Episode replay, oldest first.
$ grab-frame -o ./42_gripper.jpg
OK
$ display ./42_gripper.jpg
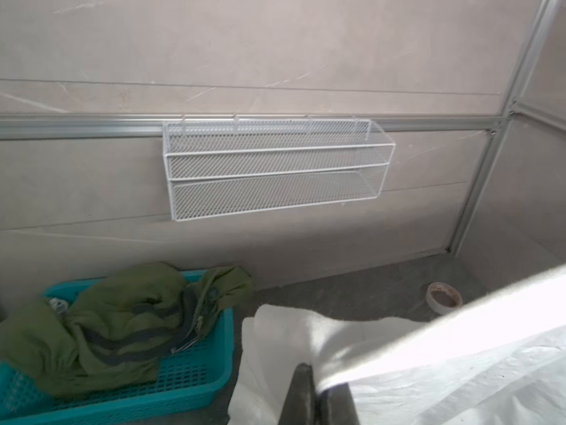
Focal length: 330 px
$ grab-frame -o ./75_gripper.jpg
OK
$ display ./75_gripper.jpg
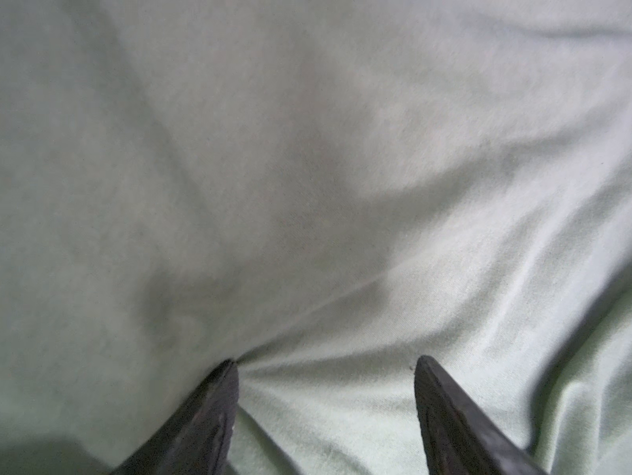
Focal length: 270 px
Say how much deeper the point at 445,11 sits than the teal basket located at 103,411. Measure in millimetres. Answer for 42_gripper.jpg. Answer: 115 mm.
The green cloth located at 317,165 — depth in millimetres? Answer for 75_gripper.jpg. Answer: 98 mm.
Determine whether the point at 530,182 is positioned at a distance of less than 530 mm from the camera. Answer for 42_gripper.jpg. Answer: No.
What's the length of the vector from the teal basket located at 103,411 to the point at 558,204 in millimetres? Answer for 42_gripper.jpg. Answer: 999 mm.
